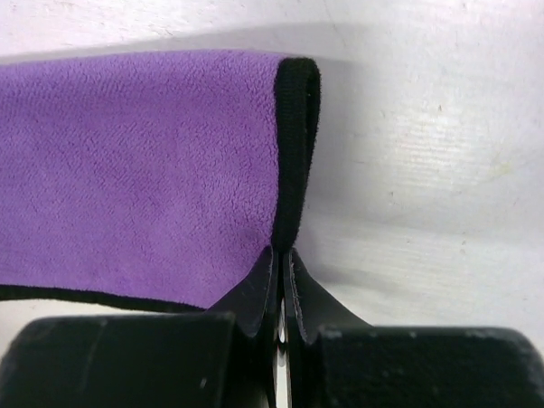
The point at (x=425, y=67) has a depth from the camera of 13.8 cm.
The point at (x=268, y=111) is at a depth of 14.3 cm.
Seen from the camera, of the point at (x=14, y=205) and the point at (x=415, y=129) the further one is the point at (x=14, y=205).
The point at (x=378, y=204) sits 17.0 cm from the camera.
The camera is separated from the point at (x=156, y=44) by 15.4 cm.
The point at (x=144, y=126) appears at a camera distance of 16.2 cm.
